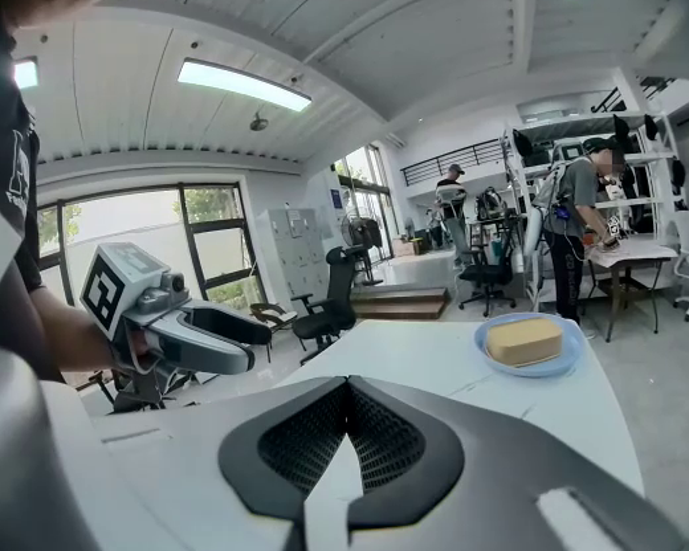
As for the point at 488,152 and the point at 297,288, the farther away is the point at 488,152.
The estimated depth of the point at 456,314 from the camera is 2.14 meters.
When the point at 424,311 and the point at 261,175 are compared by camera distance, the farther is the point at 261,175.
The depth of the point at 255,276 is 3.20 meters.
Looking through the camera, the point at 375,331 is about 0.68 meters away.
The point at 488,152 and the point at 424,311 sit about 6.18 meters from each other.
